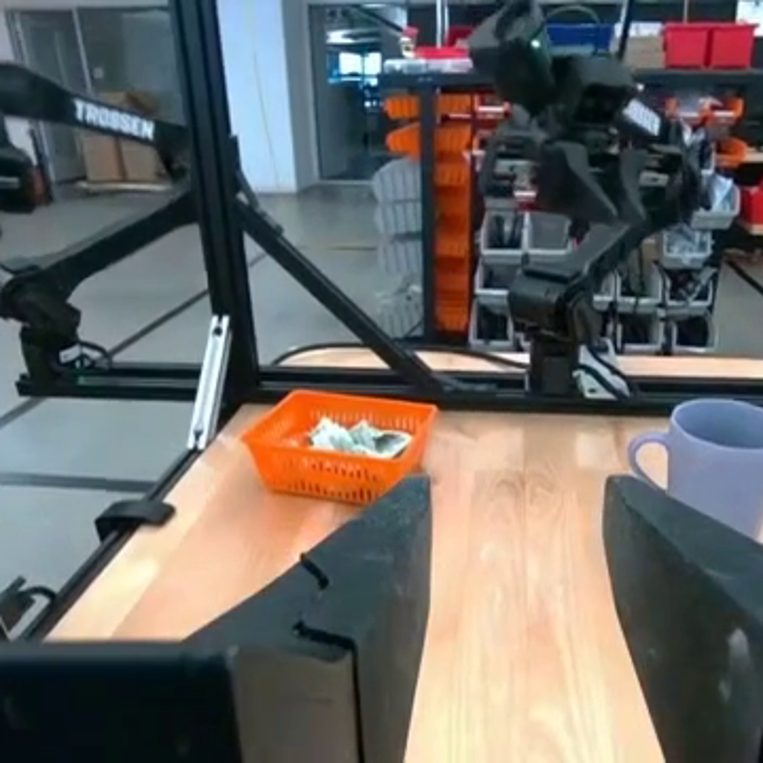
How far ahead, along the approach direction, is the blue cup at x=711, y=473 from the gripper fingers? 35.9 cm.
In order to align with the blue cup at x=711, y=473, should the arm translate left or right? Right.
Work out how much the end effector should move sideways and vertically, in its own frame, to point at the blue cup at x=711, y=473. 18.4 cm to the right / 18.4 cm down.
